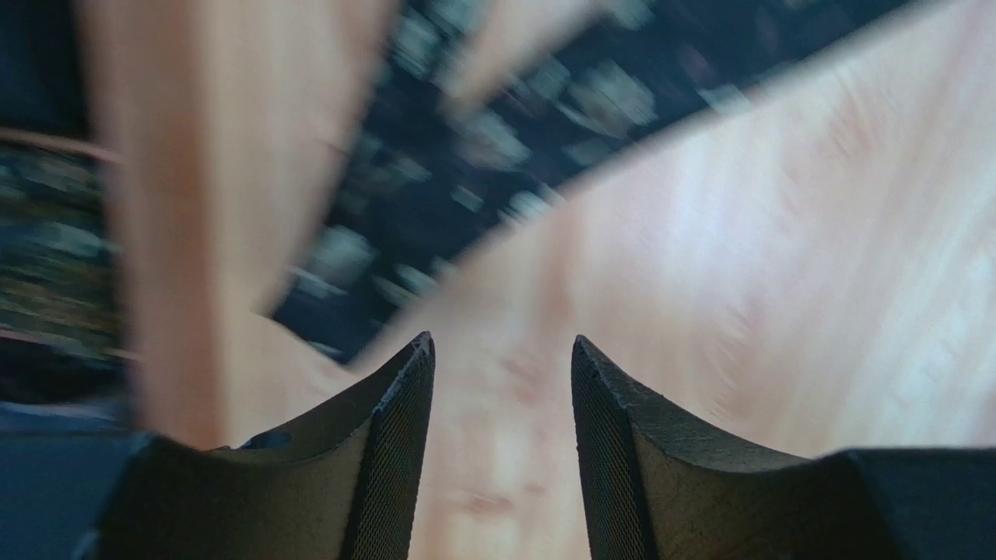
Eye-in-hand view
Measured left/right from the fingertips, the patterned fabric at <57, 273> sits 16 centimeters to the left.
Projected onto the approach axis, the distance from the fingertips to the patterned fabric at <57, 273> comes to 3 centimeters.
